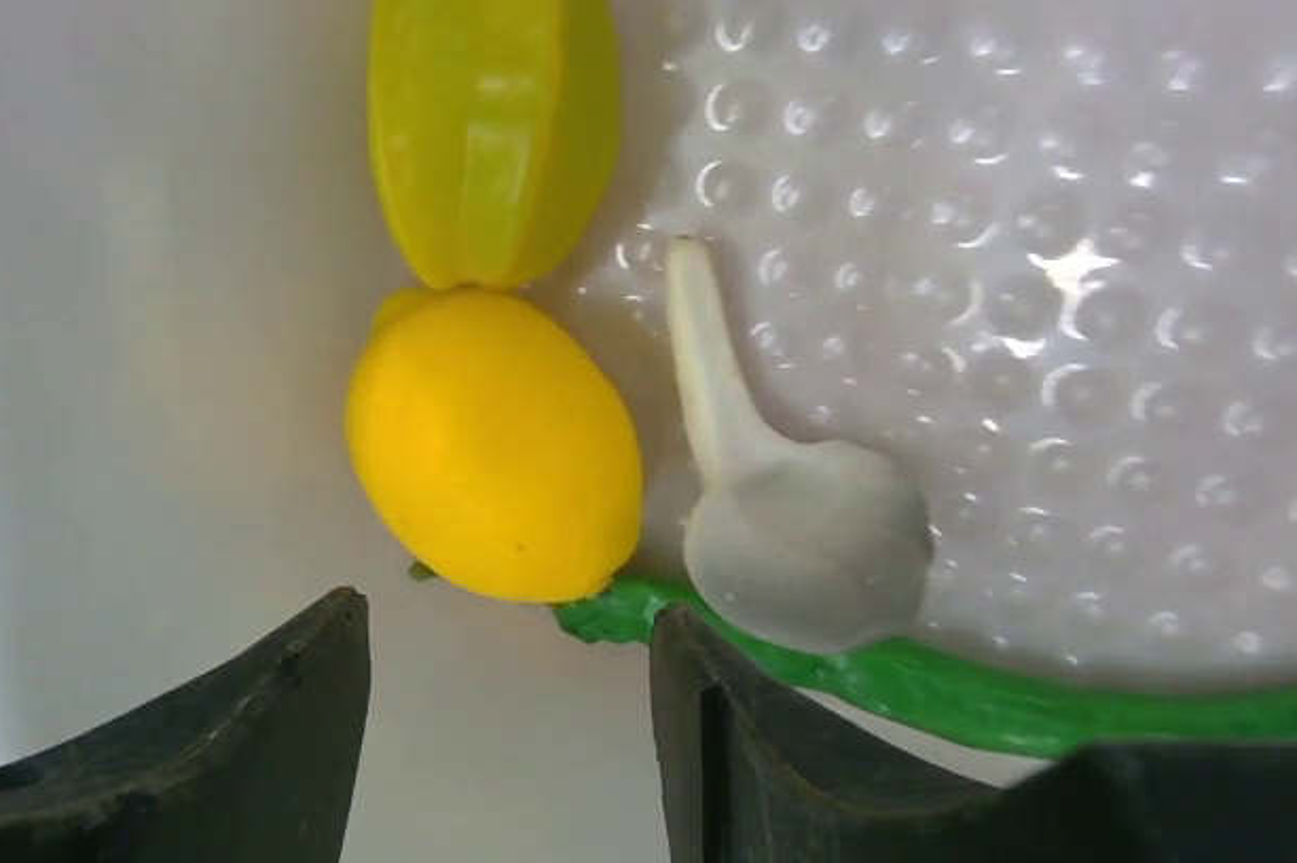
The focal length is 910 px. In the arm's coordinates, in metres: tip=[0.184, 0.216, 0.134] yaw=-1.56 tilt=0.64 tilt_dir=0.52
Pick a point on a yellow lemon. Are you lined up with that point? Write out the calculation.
Yellow lemon: pixel (496, 445)
Where the gripper would land, going straight down: (634, 475)
Error right in the picture ≈ -0.027 m
Error up in the picture ≈ 0.011 m
Picture right, in the arm's axes = (cos(yaw), sin(yaw)) = (cos(-1.56), sin(-1.56)) = (0.011, -1.000)
Picture up, in the arm's axes = (-sin(yaw), cos(yaw)) = (1.000, 0.011)
Move = error right × picture right + error up × picture up = -0.027 × (0.011, -1.000) + 0.011 × (1.000, 0.011) = (0.011, 0.027) m
Goal = tip + move = (0.184, 0.216) + (0.011, 0.027) = (0.195, 0.243) m
Length of the move = √(0.011² + 0.027²) = 0.029 m
Lined up (within 0.02 m)? 0.029 ≥ 0.02, so no
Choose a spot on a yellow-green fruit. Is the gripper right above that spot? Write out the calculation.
Yellow-green fruit: pixel (496, 127)
Where the gripper would land, going straight down: (634, 475)
Error right in the picture ≈ -0.027 m
Error up in the picture ≈ 0.078 m
Picture right, in the arm's axes = (cos(yaw), sin(yaw)) = (cos(-1.56), sin(-1.56)) = (0.011, -1.000)
Picture up, in the arm's axes = (-sin(yaw), cos(yaw)) = (1.000, 0.011)
Move = error right × picture right + error up × picture up = -0.027 × (0.011, -1.000) + 0.078 × (1.000, 0.011) = (0.078, 0.028) m
Goal = tip + move = (0.184, 0.216) + (0.078, 0.028) = (0.262, 0.244) m
Length of the move = √(0.078² + 0.028²) = 0.083 m
Lined up (within 0.02 m)? 0.083 ≥ 0.02, so no
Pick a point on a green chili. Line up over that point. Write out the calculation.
Green chili: pixel (1010, 686)
Where the gripper would land, going straight down: (634, 475)
Error right in the picture ≈ 0.092 m
Error up in the picture ≈ -0.052 m
Picture right, in the arm's axes = (cos(yaw), sin(yaw)) = (cos(-1.56), sin(-1.56)) = (0.011, -1.000)
Picture up, in the arm's axes = (-sin(yaw), cos(yaw)) = (1.000, 0.011)
Move = error right × picture right + error up × picture up = 0.092 × (0.011, -1.000) + (-0.052) × (1.000, 0.011) = (-0.051, -0.093) m
Goal = tip + move = (0.184, 0.216) + (-0.051, -0.093) = (0.133, 0.123) m
Length of the move = √((-0.051)² + (-0.093)²) = 0.106 m
Lined up to begin with (within 0.02 m)? 0.106 ≥ 0.02, so no
